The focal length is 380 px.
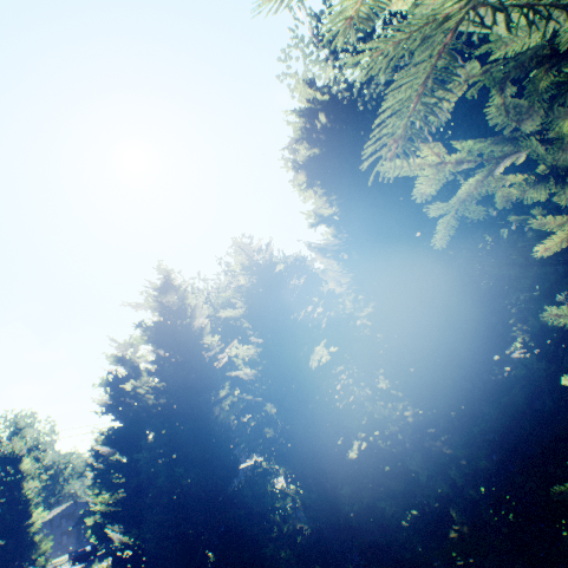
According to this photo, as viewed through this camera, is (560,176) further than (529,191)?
No

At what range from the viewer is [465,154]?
4.51 meters

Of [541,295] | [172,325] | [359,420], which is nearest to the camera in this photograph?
[541,295]

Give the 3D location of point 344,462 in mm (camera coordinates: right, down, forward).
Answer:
(1843, 5482, 12120)

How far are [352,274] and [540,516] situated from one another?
6.89 meters

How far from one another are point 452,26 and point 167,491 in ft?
55.4

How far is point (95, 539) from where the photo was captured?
57.8 metres

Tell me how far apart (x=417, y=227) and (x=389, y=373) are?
4240mm

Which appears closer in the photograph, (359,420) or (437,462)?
(437,462)

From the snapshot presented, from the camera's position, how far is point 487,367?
1020 centimetres

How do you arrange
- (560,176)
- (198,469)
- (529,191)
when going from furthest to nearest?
(198,469)
(529,191)
(560,176)

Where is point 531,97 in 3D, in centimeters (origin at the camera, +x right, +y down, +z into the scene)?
(186, -141, 279)

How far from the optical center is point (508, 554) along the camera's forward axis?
7.84 m

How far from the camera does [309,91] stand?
13366 mm

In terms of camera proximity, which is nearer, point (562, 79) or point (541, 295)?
point (562, 79)

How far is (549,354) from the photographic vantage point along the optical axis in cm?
923

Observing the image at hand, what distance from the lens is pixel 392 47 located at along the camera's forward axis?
128 cm

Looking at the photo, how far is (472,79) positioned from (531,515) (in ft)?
31.7

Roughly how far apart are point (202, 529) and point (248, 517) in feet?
11.3

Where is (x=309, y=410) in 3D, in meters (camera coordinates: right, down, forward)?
(0.78, 3.84, 11.88)

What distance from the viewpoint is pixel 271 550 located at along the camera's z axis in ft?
34.6

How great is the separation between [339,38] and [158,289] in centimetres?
1752

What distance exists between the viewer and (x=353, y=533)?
1078cm
